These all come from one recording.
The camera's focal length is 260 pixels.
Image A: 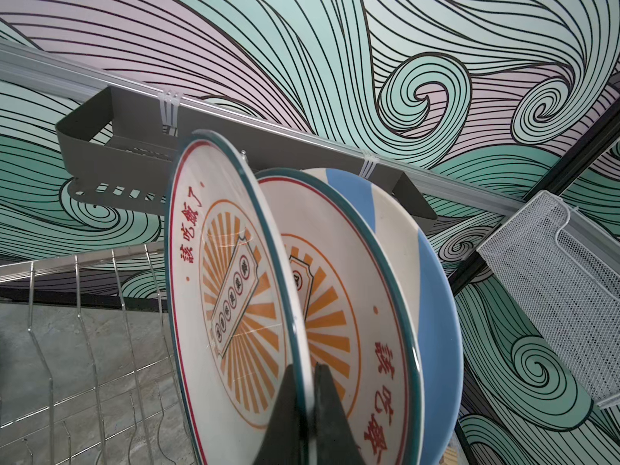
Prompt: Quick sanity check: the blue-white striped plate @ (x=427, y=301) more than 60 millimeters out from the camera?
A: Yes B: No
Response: A: Yes

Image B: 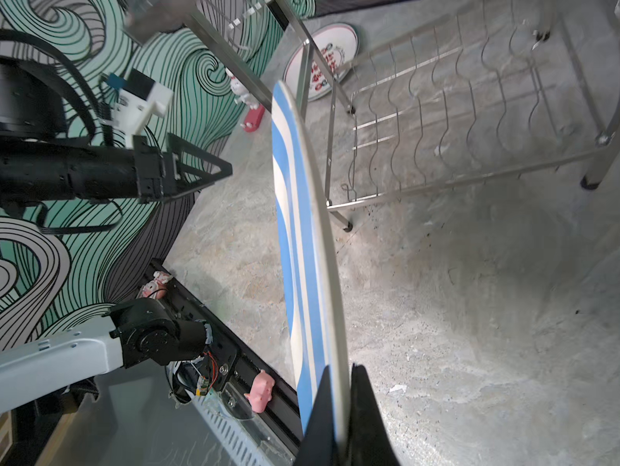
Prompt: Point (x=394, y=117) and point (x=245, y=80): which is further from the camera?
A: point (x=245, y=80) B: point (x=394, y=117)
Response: B: point (x=394, y=117)

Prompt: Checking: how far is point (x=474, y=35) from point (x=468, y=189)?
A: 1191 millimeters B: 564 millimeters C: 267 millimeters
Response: C: 267 millimeters

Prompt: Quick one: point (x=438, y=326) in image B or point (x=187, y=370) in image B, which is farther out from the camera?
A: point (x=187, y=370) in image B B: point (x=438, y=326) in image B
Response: A: point (x=187, y=370) in image B

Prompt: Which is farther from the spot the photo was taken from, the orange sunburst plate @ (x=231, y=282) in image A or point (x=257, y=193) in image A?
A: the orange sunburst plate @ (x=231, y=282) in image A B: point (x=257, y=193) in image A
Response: A: the orange sunburst plate @ (x=231, y=282) in image A

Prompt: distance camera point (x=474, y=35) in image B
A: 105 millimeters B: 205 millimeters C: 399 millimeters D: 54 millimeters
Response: C: 399 millimeters

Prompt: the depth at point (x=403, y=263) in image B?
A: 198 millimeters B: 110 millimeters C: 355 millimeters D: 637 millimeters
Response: C: 355 millimeters

